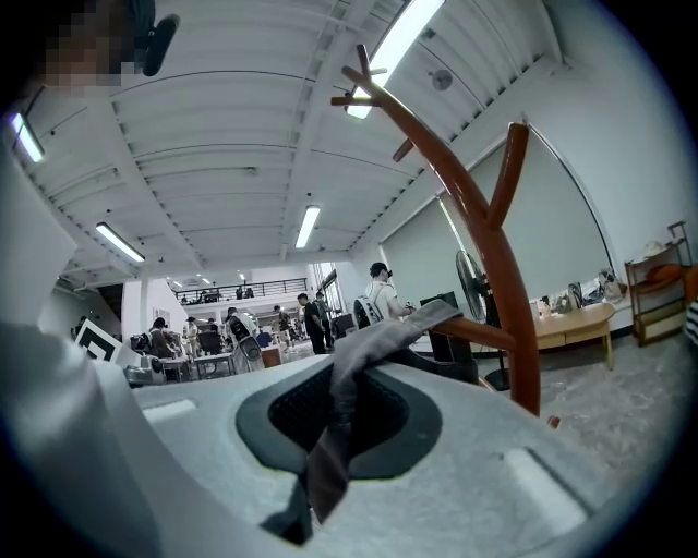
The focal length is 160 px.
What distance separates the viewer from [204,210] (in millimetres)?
1867

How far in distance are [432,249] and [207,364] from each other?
16.242 ft

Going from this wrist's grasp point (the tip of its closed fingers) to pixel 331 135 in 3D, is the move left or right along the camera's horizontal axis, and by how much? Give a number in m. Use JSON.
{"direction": "left", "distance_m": 0.165}

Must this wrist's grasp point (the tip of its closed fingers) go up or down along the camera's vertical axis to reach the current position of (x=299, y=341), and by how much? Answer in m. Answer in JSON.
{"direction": "down", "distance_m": 2.000}

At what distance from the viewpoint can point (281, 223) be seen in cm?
276.6

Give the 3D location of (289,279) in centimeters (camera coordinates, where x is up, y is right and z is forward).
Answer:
(-9.4, -173.3, 481.2)

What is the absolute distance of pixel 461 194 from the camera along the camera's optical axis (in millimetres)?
140

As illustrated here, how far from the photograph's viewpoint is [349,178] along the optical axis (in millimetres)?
2129

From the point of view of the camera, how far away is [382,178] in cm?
224.9

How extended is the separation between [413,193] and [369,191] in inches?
30.95

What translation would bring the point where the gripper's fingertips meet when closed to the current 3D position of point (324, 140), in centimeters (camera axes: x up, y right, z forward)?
(153.9, -23.9, 137.8)

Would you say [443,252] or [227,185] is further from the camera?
[443,252]

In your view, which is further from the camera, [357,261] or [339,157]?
[357,261]

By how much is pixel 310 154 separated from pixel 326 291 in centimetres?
356.6

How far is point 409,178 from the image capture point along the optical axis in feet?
7.687

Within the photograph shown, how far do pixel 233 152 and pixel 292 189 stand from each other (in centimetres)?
84.1

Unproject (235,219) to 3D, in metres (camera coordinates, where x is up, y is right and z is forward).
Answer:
(0.916, -1.800, 2.279)

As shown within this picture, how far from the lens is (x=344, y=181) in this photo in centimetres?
216.9

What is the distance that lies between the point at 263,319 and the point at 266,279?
1235mm

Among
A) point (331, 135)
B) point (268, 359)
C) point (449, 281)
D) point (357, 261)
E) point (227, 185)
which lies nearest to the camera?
point (331, 135)

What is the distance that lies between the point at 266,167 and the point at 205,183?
811 millimetres

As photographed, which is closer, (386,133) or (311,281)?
(386,133)

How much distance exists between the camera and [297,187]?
1.948m

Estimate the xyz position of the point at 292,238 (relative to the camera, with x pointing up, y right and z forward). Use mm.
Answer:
(787, -1112, 3243)

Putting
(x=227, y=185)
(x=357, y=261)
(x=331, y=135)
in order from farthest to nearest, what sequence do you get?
(x=357, y=261), (x=227, y=185), (x=331, y=135)

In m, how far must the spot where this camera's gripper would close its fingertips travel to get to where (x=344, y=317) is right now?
4.209

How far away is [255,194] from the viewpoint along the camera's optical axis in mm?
1956
